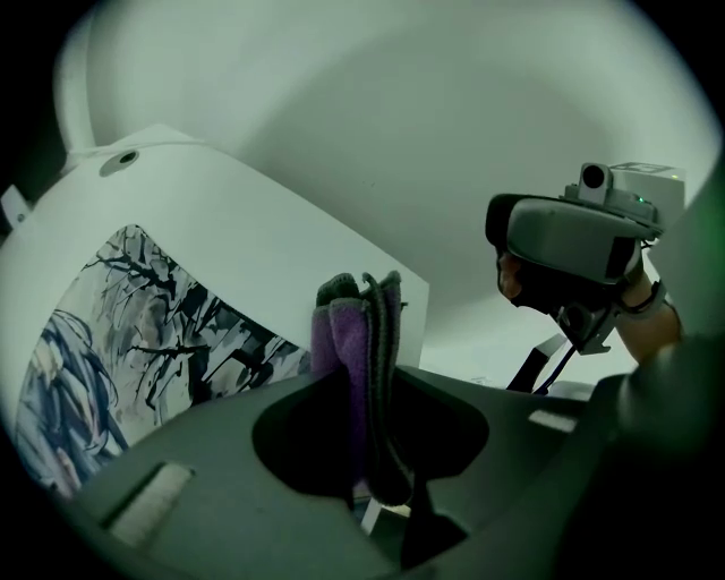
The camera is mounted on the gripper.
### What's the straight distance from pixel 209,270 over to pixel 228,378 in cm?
about 8.1 cm

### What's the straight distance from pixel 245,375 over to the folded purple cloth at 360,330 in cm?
about 8.1 cm

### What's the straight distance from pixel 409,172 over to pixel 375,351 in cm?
about 26.7 cm

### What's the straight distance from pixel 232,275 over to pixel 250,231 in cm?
about 4.8 cm

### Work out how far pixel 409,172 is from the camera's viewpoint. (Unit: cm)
about 23.5 cm

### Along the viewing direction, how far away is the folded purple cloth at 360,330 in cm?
about 9.0 cm

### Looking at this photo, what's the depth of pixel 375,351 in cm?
about 8.4 cm

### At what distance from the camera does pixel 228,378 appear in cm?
about 8.1 cm

